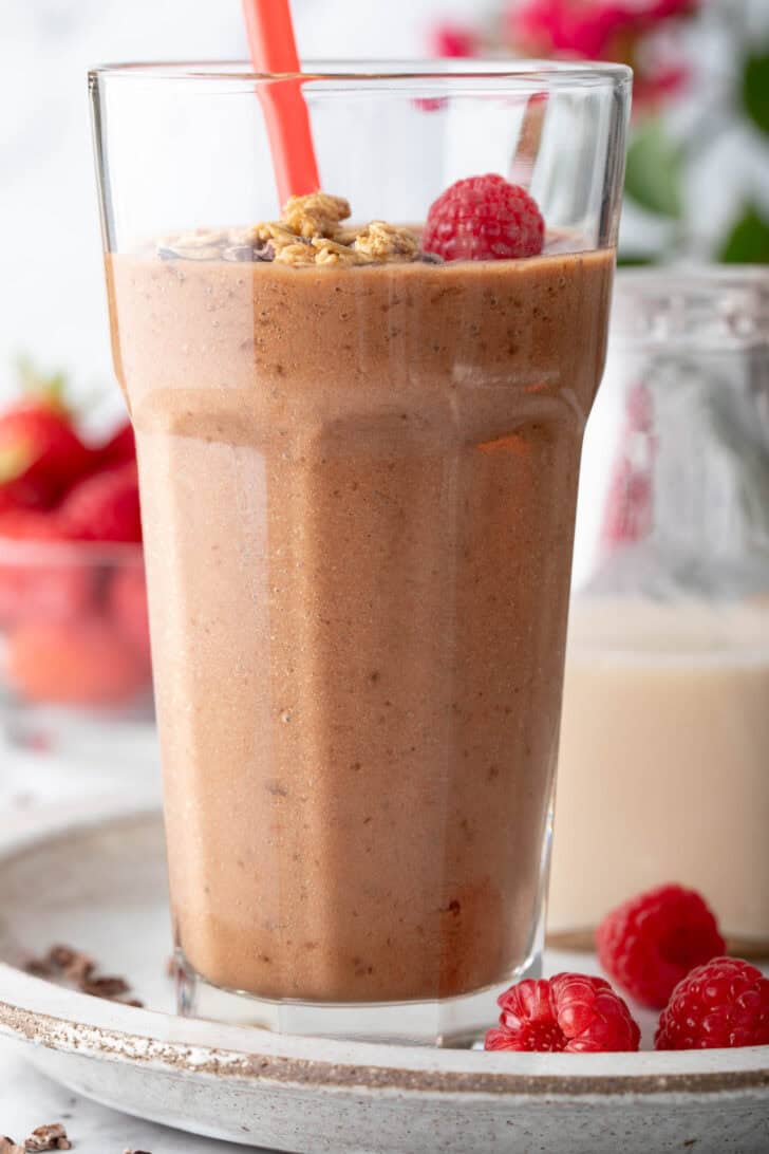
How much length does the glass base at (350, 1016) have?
~59 mm.
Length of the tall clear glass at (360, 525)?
~150 mm.
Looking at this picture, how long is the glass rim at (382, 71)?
~85 mm.
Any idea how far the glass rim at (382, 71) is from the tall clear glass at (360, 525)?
~81 mm.
